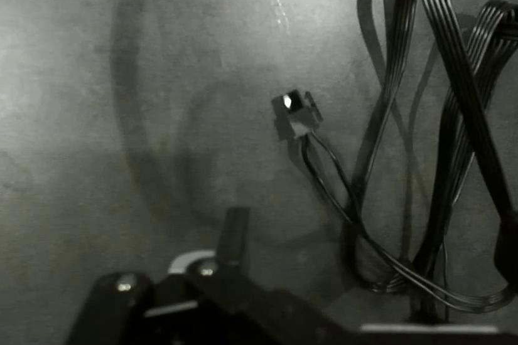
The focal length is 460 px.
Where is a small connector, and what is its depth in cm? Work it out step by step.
Location: (297, 121)
Opposite edges: (286, 93), (304, 135)
Size in pixels = sqrt((304 - 286)**2 + (135 - 93)**2) = 46 px
Real size ~ 2.2 cm
Distance = focal length * real size / size in pixels = 460 * 2.2 / 46 = 22.0 cm
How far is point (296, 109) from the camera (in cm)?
22.0
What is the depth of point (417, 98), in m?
0.237
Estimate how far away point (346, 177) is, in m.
0.237
